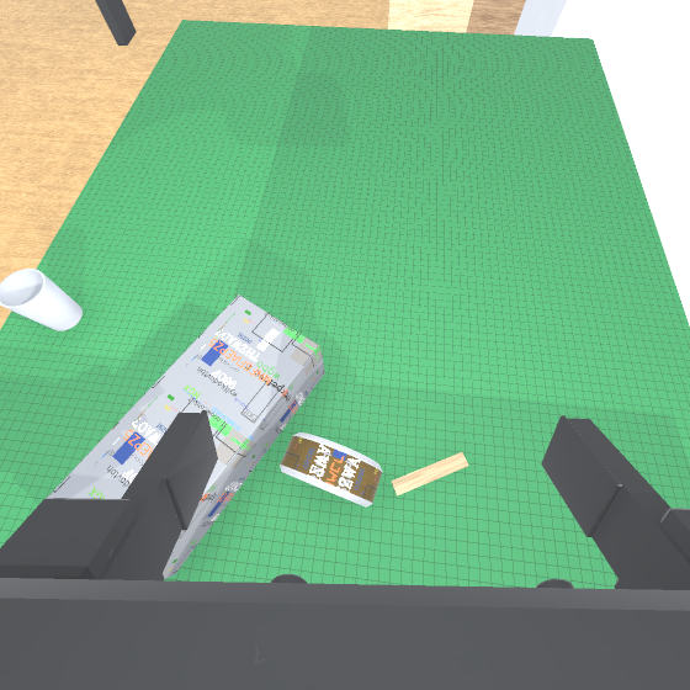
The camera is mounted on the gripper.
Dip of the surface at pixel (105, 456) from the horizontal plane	0 degrees
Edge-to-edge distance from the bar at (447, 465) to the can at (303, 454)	2.5 cm
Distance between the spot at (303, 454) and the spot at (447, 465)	15.3 cm
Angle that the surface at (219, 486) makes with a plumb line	0 degrees
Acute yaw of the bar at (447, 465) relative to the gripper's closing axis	21 degrees
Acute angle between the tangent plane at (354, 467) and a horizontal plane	27 degrees
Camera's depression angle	66 degrees
